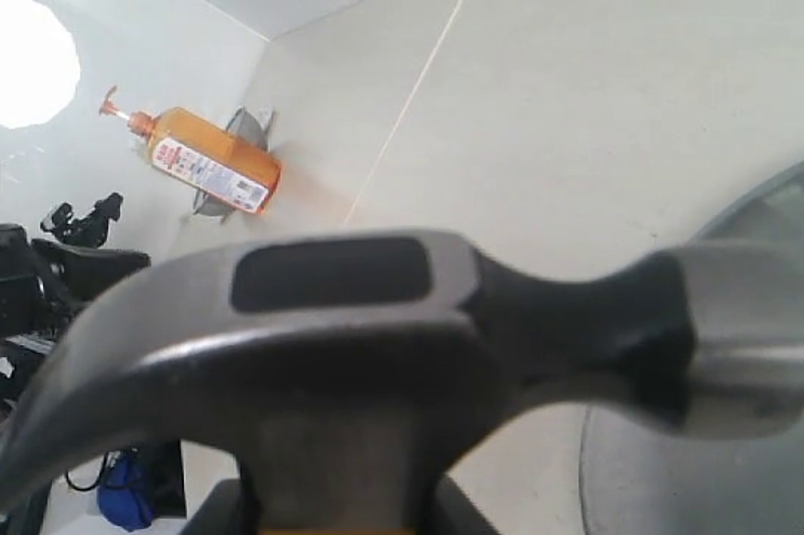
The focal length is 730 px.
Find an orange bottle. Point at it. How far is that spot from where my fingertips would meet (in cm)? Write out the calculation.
Where the fingertips would meet: at (337, 531), depth ~ 12.0 cm
Orange bottle: at (196, 151), depth ~ 109.3 cm
Forward = object depth - fingertip depth = 109.3 - 12.0 = 97.3 cm
Right of the fingertips ~ -19.7 cm
Down from the fingertips ~ -29.3 cm
Total distance = sqrt(forward**2 + right**2 + down**2) = sqrt(97.3**2 + (-19.7)**2 + (-29.3)**2) = 103.5 cm
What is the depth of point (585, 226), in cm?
40.6
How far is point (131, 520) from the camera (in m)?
1.337
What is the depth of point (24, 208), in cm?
178.2
